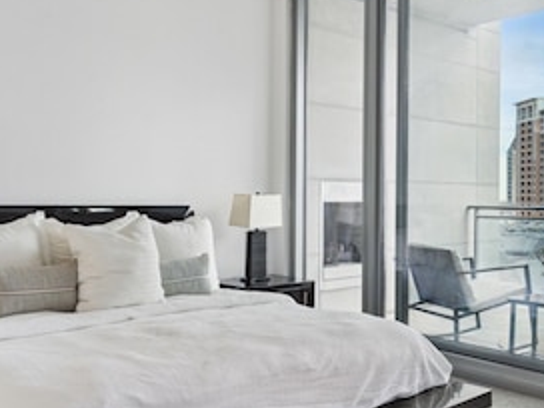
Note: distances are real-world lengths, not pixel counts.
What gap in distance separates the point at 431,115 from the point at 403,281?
112 cm

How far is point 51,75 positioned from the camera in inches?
142

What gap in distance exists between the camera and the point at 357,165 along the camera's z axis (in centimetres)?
478

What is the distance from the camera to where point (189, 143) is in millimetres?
4445

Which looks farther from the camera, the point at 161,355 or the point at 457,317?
the point at 457,317

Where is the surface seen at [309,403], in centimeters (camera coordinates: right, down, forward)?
(12, 72, 227)

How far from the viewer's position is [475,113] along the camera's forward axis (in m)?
4.10

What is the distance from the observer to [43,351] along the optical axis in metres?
2.08

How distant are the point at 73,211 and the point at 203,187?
3.88 ft

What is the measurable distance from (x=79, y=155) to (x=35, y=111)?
0.40 m

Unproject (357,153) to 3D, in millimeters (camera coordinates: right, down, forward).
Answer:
(596, -379, 4772)

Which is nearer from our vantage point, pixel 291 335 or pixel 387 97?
pixel 291 335

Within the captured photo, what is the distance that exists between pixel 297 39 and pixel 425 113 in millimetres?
1260

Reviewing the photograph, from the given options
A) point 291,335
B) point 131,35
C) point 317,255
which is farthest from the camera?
point 317,255

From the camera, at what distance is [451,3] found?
4.23 metres

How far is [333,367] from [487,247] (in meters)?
1.99

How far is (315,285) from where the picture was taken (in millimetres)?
4683

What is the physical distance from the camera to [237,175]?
15.7 feet

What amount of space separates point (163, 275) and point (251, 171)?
186cm

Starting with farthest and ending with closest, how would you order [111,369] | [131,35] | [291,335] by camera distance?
[131,35], [291,335], [111,369]

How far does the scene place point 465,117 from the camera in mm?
4145

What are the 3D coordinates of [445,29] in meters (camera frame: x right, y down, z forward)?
(1.07, -1.13, 4.25)
